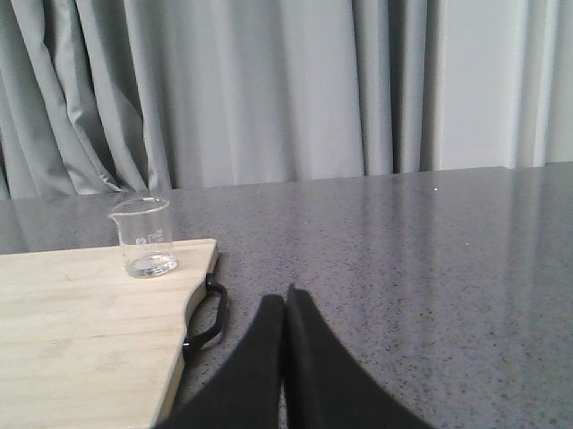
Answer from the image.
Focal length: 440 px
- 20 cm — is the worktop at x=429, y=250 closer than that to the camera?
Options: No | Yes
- No
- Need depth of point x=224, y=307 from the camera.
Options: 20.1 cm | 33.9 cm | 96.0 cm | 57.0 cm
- 33.9 cm
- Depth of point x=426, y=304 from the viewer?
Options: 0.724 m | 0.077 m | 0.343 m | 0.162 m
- 0.343 m
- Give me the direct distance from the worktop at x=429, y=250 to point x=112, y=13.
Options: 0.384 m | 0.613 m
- 0.613 m
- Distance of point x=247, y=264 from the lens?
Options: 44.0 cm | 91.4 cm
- 44.0 cm
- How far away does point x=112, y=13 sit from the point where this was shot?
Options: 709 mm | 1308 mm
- 709 mm
